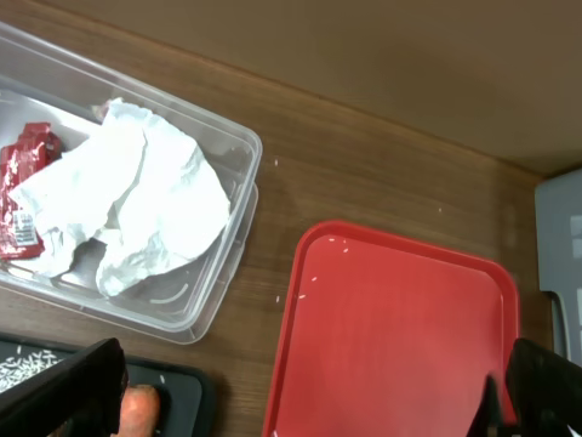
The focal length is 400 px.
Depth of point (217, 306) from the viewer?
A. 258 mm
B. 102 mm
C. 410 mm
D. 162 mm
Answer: C. 410 mm
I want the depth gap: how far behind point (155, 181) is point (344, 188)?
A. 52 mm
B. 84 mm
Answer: B. 84 mm
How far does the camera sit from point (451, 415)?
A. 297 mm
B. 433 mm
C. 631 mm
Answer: B. 433 mm
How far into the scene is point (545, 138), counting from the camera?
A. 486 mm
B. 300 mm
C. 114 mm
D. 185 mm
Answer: A. 486 mm
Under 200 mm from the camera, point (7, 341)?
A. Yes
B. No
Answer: B. No
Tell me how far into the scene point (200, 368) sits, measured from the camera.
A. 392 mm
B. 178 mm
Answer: A. 392 mm
